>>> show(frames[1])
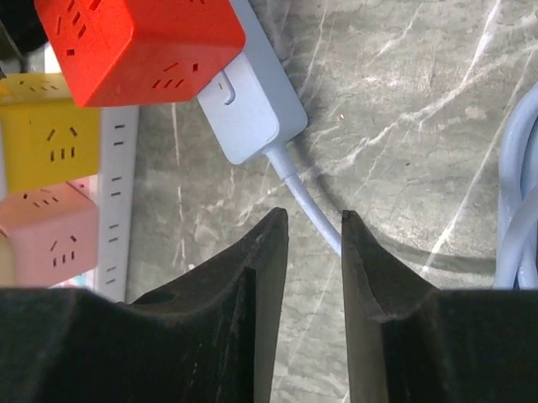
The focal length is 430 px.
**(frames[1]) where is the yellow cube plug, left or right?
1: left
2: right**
1

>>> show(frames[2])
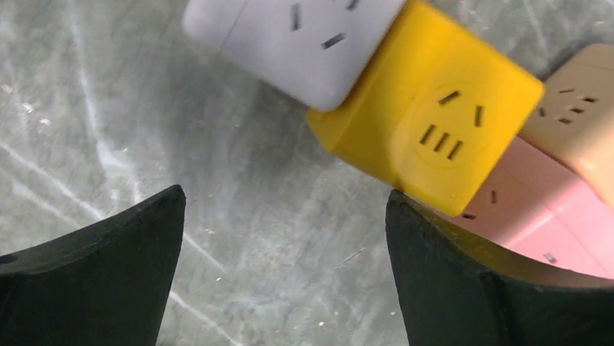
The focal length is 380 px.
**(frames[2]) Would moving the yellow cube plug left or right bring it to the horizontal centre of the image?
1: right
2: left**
2

